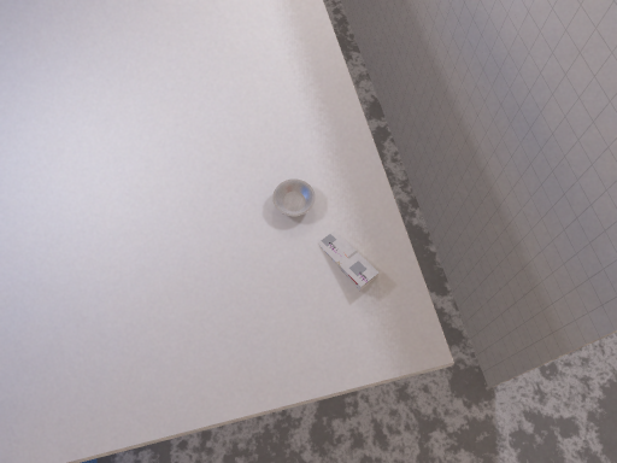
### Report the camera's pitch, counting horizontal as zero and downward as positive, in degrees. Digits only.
65

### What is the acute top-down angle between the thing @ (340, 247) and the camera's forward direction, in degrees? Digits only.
40

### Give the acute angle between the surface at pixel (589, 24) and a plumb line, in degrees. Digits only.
0

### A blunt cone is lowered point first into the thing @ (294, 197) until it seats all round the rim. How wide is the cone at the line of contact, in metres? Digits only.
0.071

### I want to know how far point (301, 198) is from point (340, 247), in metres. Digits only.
0.126

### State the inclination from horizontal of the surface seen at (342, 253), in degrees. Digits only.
11

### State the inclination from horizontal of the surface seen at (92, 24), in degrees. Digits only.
0

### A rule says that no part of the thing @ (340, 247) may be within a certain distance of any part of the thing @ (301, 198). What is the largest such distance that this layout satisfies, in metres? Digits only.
0.058

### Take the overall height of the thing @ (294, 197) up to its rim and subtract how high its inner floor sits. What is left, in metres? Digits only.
0.016

